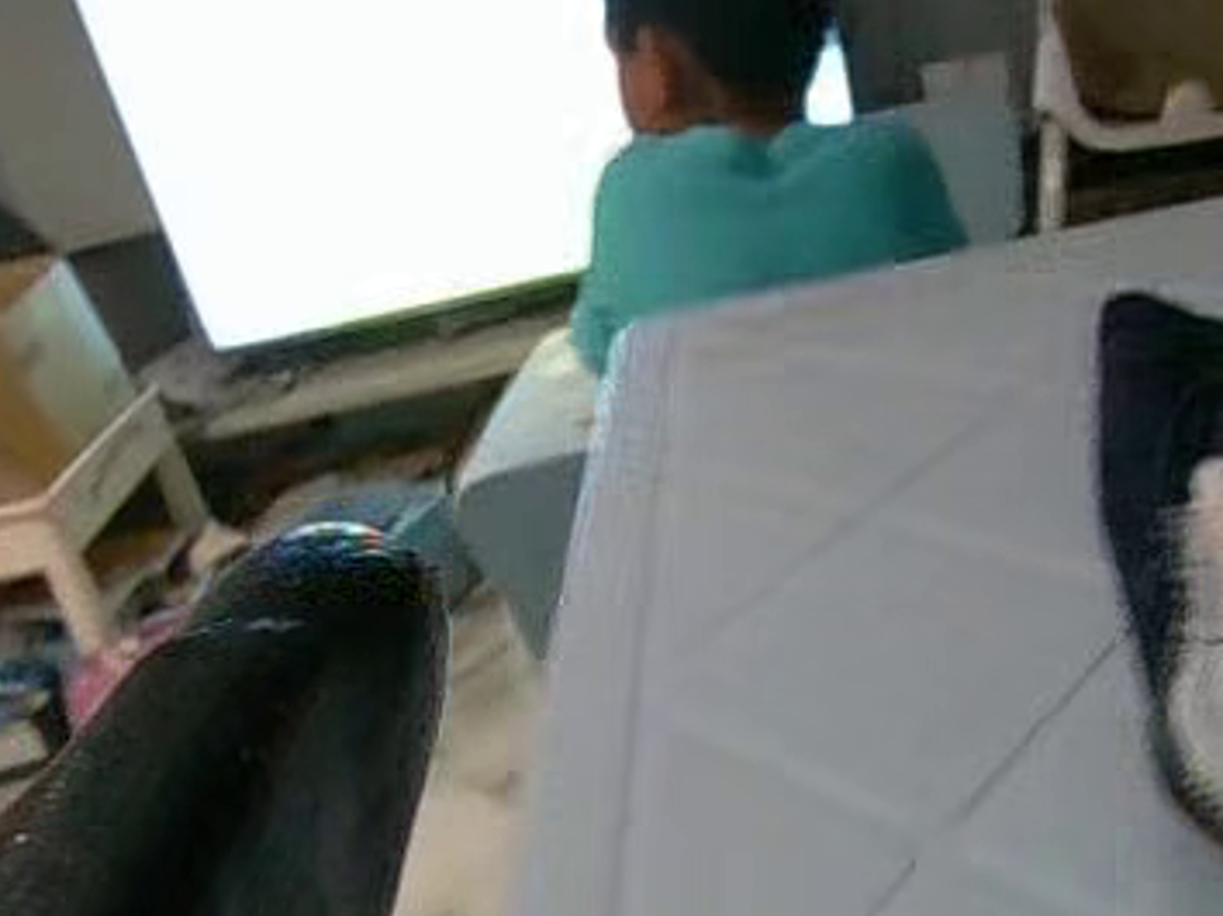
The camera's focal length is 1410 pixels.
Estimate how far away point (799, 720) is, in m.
0.340
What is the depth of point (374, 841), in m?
0.085
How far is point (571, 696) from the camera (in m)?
0.375
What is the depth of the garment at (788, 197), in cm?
106.1
